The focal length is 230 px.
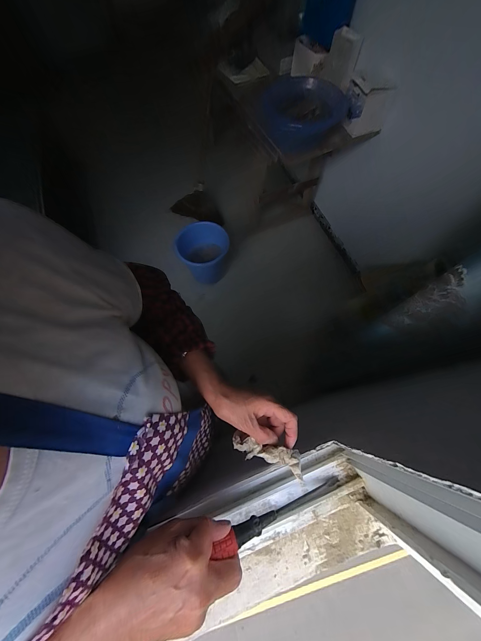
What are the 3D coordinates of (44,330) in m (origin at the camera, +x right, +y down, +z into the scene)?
(-0.137, 0.007, 0.161)

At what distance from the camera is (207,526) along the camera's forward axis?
22.7 centimetres

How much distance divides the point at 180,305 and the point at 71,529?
267 millimetres

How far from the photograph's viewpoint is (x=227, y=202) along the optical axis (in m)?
1.559

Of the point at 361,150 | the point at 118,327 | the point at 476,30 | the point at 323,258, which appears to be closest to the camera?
the point at 118,327

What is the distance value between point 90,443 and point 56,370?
6.0 cm

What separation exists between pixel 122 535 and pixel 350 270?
160.1 centimetres

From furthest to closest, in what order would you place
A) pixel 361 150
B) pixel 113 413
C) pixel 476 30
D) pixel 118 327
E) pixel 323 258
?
pixel 323 258
pixel 361 150
pixel 476 30
pixel 118 327
pixel 113 413

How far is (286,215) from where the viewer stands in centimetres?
158.9

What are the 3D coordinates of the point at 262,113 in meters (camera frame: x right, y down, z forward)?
(0.098, -0.907, 1.006)

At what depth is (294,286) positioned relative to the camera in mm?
1666

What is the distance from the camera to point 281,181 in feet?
4.015

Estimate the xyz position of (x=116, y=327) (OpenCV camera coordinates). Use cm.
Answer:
(-12.2, 0.7, 22.5)

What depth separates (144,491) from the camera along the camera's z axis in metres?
0.215

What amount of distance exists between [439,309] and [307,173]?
113.4 cm

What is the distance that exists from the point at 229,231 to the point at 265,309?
0.652 meters

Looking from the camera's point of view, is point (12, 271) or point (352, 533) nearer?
point (12, 271)

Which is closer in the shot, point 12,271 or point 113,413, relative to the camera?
point 12,271

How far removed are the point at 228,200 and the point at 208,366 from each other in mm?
1496

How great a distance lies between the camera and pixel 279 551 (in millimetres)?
293

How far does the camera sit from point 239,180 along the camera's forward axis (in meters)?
1.408

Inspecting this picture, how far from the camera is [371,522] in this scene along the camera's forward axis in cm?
29.8

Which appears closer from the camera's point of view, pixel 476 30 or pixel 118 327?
pixel 118 327
